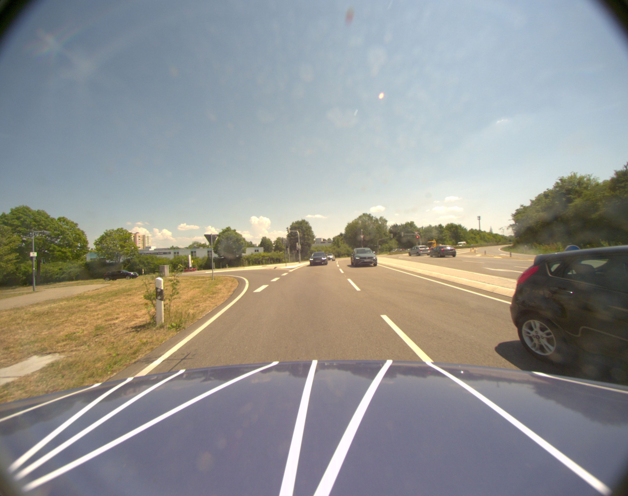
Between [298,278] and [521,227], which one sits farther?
[521,227]

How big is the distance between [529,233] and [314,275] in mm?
49684

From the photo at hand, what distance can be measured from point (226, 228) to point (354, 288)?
61.4 meters

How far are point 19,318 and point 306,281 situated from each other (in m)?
10.1

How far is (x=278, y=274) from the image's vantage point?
54.5ft

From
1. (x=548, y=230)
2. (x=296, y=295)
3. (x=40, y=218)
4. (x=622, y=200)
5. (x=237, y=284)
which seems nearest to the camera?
(x=296, y=295)

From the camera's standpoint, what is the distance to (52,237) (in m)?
44.1

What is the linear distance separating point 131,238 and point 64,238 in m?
15.3

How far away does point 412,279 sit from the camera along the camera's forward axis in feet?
36.4

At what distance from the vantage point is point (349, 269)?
686 inches

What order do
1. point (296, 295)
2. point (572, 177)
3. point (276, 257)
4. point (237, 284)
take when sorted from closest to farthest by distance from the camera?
point (296, 295)
point (237, 284)
point (572, 177)
point (276, 257)

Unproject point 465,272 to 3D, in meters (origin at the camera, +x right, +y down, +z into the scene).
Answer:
(9.13, 1.30, 13.38)

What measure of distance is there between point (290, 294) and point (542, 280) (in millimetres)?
6681

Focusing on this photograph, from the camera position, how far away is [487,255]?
2802 cm

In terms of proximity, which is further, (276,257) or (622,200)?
(276,257)

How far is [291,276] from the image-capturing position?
14302mm

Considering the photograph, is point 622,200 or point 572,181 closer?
point 622,200

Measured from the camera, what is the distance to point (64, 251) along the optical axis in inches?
1545

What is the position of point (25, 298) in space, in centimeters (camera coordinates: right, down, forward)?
(-1475, 245, 1124)

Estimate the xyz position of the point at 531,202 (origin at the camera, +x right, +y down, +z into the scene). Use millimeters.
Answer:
(41595, -9263, 42387)

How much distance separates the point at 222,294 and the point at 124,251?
2388 inches

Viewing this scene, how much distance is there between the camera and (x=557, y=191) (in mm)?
32038

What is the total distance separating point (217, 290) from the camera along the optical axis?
998cm
